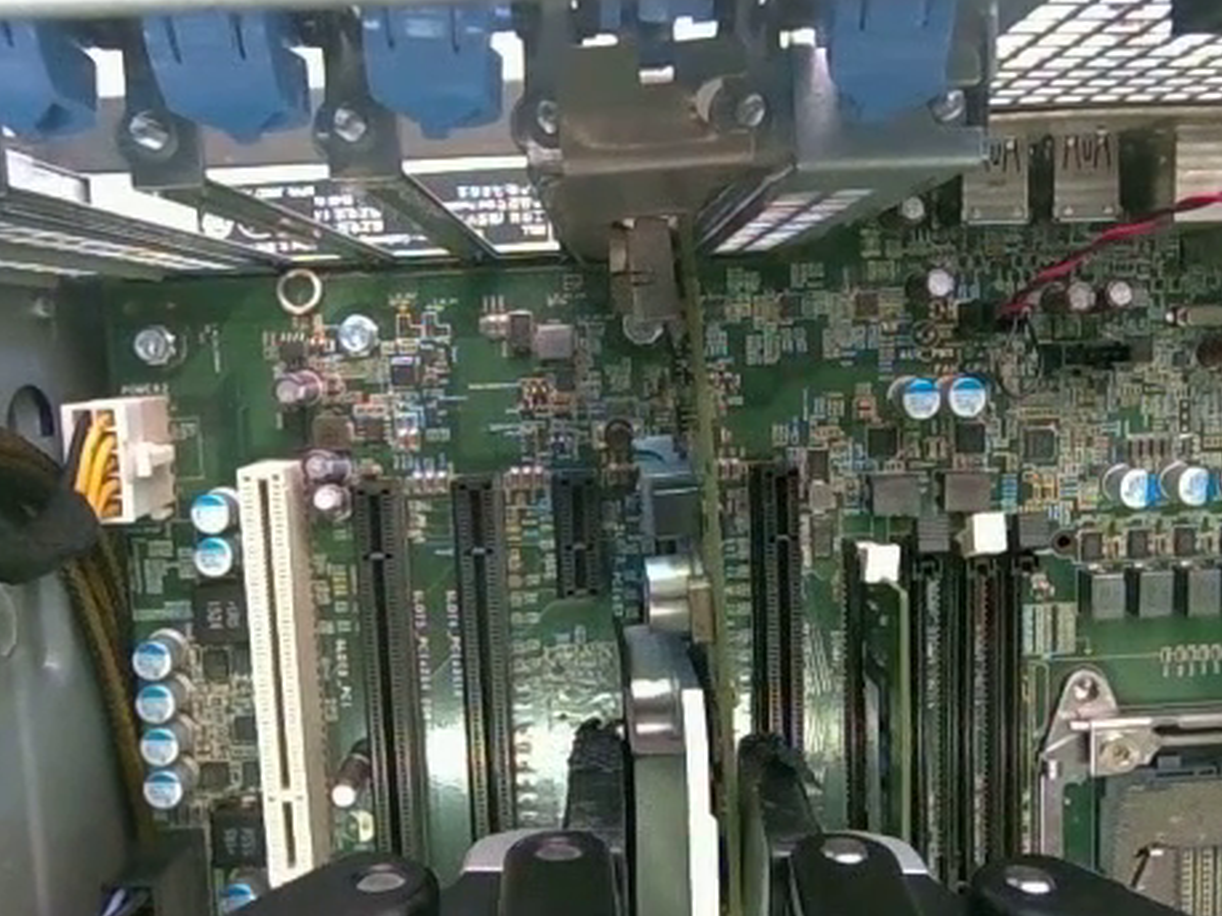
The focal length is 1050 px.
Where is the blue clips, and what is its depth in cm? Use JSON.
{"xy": [222, 73], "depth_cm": 9.3}
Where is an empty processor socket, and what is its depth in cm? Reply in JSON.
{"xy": [1210, 794], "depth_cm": 22.8}
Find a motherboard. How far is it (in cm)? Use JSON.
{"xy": [850, 461], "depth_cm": 22.1}
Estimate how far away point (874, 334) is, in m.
0.219
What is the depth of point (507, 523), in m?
0.220
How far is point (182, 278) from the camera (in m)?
0.213
